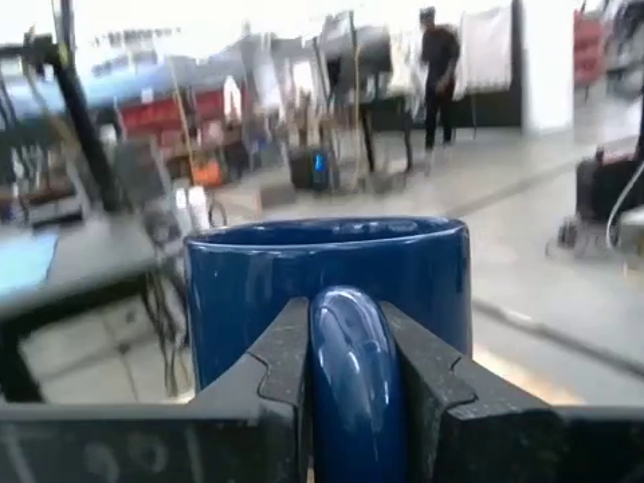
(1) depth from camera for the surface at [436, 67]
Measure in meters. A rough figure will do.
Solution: It's roughly 3.97 meters from the lens.
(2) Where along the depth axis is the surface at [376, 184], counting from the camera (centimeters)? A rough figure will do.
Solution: Looks like 409 centimeters.
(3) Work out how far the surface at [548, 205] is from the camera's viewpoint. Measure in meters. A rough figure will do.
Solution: Around 3.07 meters.
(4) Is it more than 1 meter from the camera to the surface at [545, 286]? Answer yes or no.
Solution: yes
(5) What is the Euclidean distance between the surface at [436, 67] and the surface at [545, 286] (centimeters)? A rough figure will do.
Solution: 255 centimeters or so.
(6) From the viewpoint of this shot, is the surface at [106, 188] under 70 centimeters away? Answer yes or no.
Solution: no
